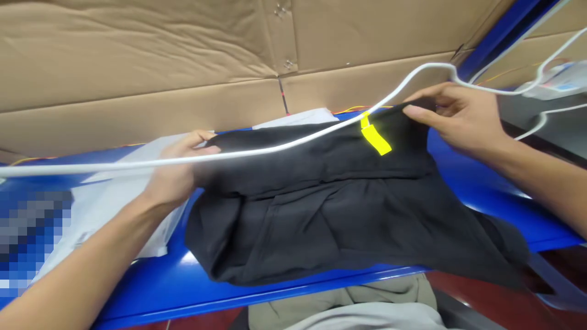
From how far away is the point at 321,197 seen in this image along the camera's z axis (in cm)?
19.3

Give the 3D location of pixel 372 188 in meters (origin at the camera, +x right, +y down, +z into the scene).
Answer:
(0.102, 0.043, 0.204)

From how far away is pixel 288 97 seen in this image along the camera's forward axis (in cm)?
32.6

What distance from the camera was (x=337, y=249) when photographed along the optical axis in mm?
145

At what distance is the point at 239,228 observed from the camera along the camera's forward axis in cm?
17.0

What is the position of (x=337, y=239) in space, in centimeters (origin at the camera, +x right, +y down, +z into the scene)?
(4.0, 10.7, 15.6)

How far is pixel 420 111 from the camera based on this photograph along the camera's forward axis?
186 millimetres

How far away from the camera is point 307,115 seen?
0.335 meters

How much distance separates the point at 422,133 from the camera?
21.7 cm

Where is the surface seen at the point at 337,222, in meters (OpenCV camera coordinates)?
(0.044, 0.090, 0.171)

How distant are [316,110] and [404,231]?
1.090ft

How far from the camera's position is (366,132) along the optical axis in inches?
5.13

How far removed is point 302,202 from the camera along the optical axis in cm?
18.9
